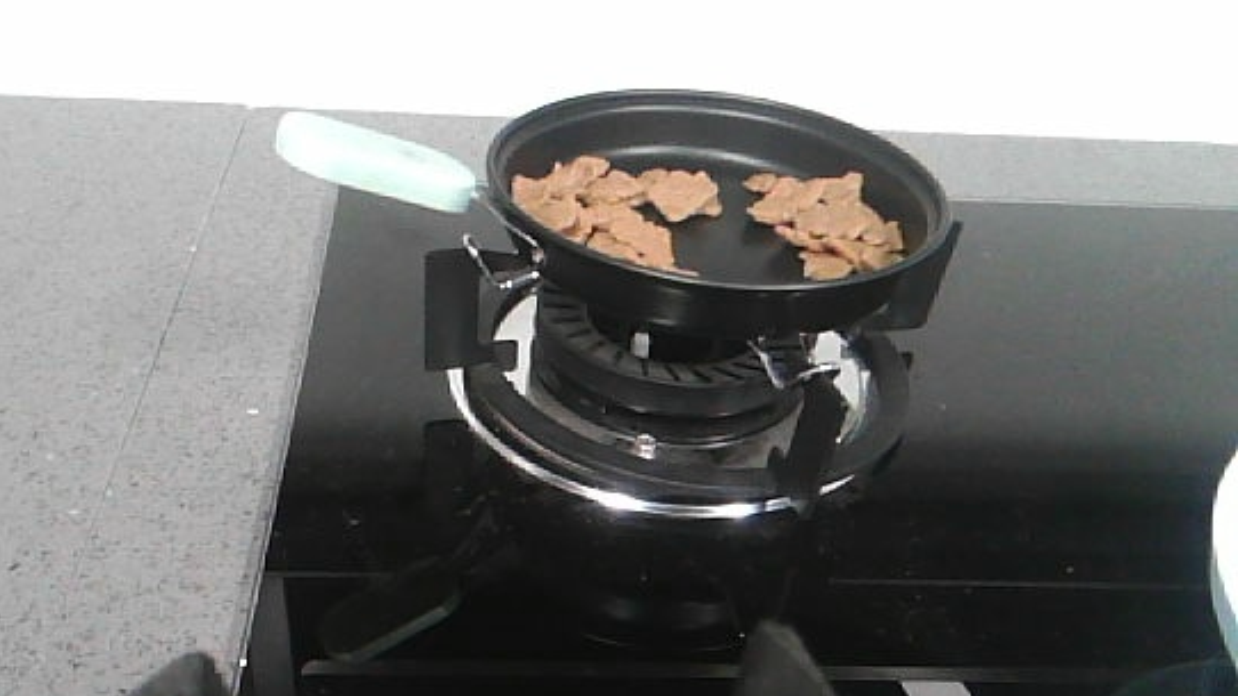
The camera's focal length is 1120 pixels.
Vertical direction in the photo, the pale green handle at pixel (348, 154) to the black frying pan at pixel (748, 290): down.
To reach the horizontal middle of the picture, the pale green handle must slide right.
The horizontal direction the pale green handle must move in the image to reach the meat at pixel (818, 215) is right.
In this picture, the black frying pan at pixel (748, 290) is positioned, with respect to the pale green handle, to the right.
